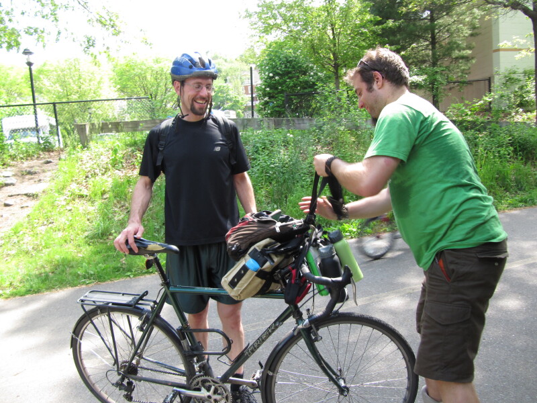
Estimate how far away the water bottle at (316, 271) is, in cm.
218.2
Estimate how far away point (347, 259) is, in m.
2.098
